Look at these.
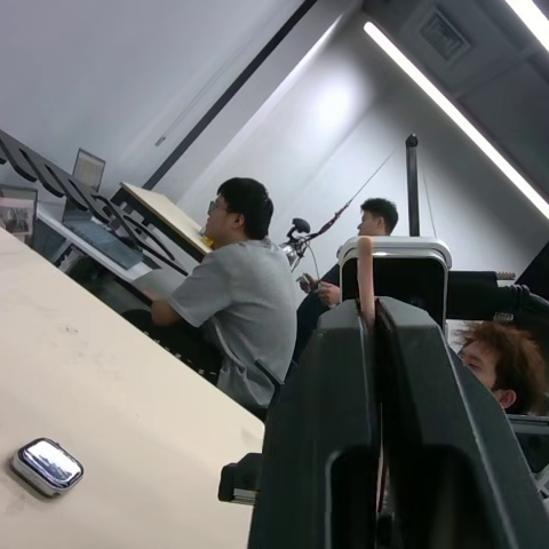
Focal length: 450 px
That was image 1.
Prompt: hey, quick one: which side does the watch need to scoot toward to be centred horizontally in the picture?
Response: Right

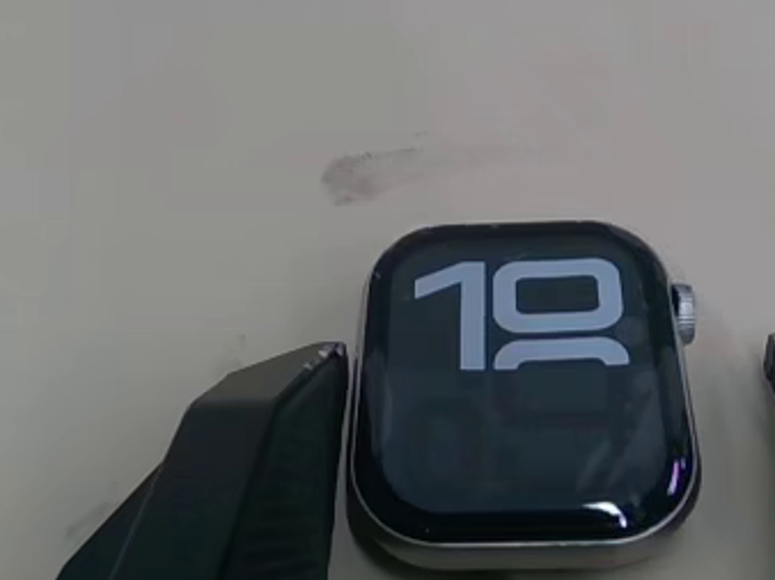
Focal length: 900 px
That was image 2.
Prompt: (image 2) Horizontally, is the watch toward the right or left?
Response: Right

